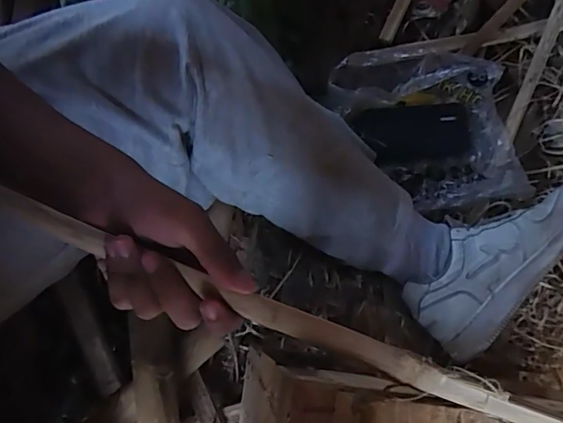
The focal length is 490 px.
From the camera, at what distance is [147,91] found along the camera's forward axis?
0.489 metres

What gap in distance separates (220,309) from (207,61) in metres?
0.293

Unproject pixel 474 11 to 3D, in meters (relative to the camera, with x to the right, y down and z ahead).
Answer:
(0.305, -0.316, 0.773)

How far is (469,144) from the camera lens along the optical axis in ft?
2.396

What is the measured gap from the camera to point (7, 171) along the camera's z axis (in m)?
0.358

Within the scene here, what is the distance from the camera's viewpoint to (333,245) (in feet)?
2.027

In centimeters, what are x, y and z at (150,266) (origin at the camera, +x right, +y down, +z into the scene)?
(-8.4, 3.5, 31.3)

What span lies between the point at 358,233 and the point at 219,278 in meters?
0.323

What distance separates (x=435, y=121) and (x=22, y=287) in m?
0.581

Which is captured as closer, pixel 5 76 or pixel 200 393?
pixel 5 76

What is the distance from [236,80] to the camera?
1.721 feet

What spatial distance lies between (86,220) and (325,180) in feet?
0.993

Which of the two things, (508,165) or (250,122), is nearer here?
(250,122)

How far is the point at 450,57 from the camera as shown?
0.741 m

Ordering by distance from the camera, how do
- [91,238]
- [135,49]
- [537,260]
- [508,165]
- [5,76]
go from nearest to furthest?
1. [91,238]
2. [5,76]
3. [135,49]
4. [537,260]
5. [508,165]

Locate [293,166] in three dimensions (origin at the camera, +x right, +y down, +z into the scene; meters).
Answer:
(0.013, -0.051, 0.557)

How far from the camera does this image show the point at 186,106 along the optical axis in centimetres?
50.6

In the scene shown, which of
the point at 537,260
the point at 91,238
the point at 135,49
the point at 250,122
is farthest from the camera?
the point at 537,260

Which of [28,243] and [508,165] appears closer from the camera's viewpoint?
[28,243]

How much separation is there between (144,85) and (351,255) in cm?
31.8

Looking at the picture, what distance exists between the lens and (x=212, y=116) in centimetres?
52.6

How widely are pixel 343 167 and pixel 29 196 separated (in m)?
0.340

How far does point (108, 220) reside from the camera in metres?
0.328
